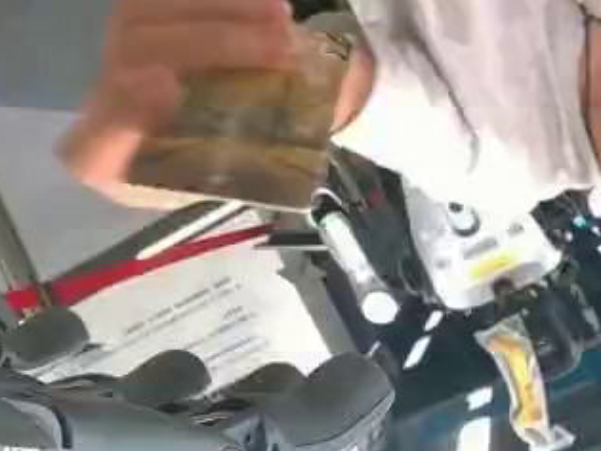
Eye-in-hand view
The surface at 559,329 lies at roughly 2.07 metres from the camera.
The surface at 483,297 sits 2.00 metres from the camera.
Taking the surface at 435,230 as the reference, the surface at 386,343 is farther away by 5.26 metres.
